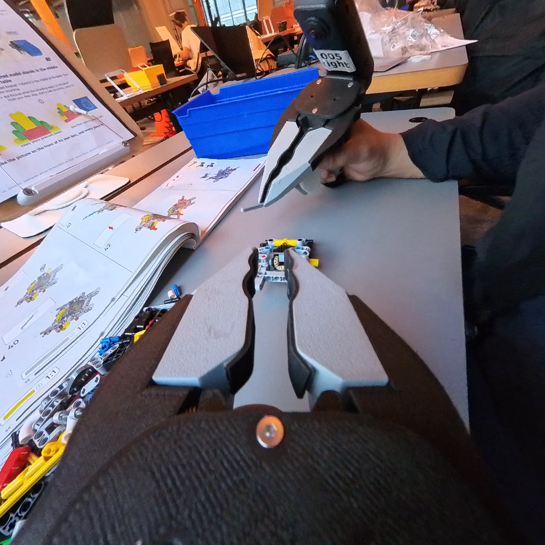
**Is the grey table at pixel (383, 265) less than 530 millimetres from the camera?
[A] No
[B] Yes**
[B]

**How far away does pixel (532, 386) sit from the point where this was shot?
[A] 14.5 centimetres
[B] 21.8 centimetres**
[A]

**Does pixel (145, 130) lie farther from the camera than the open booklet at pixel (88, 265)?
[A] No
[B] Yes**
[B]

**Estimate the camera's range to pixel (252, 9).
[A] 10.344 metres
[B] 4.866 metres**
[B]

